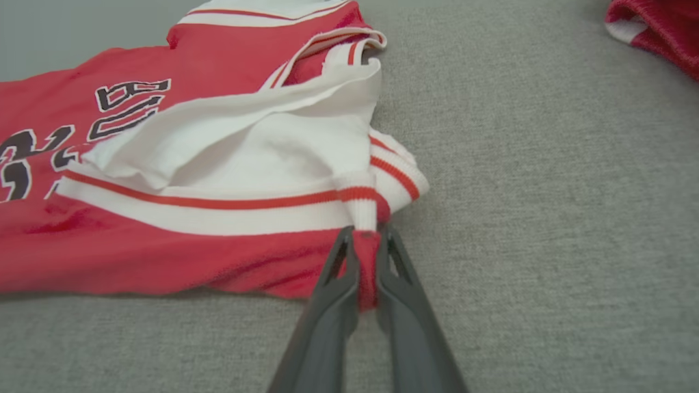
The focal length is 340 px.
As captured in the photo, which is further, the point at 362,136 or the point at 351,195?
the point at 362,136

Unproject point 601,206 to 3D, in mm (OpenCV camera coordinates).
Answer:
(91, 3, 119)

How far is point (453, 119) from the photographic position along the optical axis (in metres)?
0.16

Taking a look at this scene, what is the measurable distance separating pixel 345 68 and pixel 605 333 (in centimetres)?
13.4

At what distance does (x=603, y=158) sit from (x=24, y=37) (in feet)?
3.18

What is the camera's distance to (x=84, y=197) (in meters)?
0.14

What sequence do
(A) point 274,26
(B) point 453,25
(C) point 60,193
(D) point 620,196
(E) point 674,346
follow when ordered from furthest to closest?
(A) point 274,26 > (B) point 453,25 > (C) point 60,193 > (D) point 620,196 > (E) point 674,346

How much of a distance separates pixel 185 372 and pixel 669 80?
0.24m

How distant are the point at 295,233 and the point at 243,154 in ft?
0.14

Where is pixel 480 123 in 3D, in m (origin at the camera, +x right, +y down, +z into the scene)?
(0.061, -0.034, 0.157)

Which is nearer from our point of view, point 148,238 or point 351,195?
point 351,195

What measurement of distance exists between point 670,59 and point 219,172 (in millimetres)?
217

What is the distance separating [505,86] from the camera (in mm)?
171

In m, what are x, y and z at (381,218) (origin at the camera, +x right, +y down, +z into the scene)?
(0.011, 0.007, 0.107)

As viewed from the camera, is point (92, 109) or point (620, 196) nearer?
point (620, 196)

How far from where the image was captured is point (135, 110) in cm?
21.6

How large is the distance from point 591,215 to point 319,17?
0.724 ft

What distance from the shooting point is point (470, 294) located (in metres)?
0.11

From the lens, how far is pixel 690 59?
142 millimetres

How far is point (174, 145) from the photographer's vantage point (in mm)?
136

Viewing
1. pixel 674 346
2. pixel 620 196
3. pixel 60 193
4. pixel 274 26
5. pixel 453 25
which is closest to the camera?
pixel 674 346

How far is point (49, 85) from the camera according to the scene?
10.83 inches

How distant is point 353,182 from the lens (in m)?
0.11
